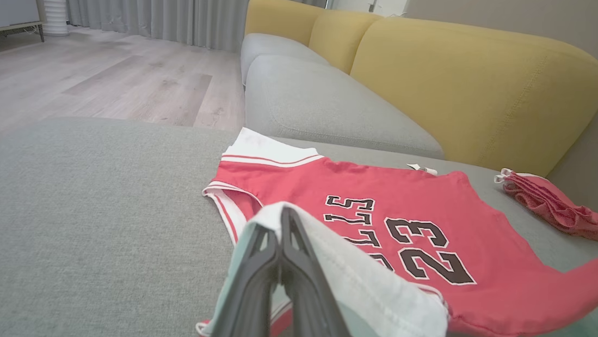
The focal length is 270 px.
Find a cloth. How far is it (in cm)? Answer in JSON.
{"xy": [530, 188], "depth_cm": 43.7}
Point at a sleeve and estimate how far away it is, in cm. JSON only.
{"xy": [259, 161], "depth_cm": 36.6}
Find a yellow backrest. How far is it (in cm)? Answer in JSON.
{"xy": [499, 89], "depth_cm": 69.0}
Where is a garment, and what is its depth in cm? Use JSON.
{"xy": [414, 217], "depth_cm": 34.8}
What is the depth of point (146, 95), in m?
1.582
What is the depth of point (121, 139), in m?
0.390
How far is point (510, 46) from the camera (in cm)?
69.1
